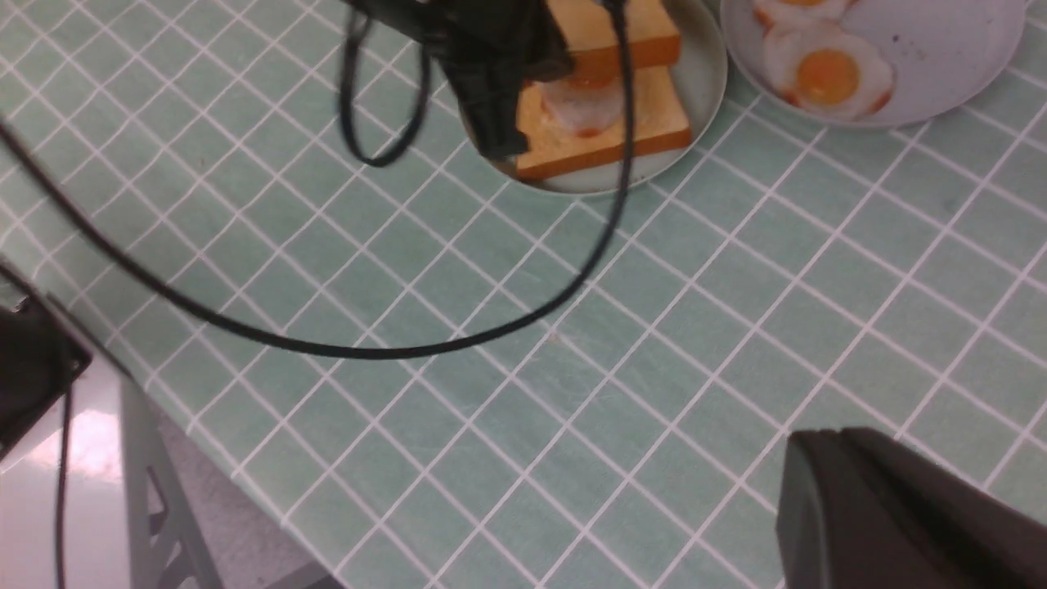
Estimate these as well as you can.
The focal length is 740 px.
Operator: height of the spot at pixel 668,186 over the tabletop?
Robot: 0.0 centimetres
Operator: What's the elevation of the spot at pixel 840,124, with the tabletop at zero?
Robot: 2.1 centimetres
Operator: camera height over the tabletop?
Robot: 44.4 centimetres
